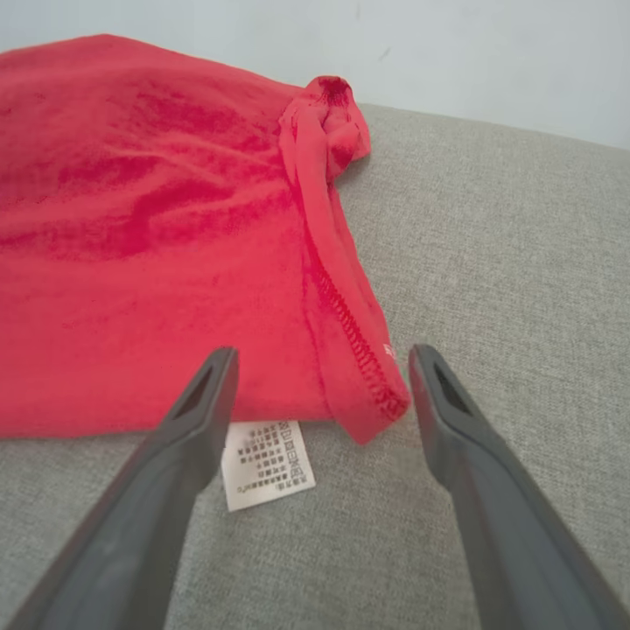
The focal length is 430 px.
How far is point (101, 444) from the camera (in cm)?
14.1
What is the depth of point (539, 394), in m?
0.148
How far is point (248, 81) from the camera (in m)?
0.239
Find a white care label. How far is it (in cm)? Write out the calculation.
Location: (267, 461)
Endpoints: (251, 423), (273, 500)
Size in pixels = √((273 - 251)² + (500 - 423)²) = 80 px
True size ≈ 2.6 cm
Distance = focal length × true size / size in pixels = 430 × 2.6 / 80 = 14.0 cm
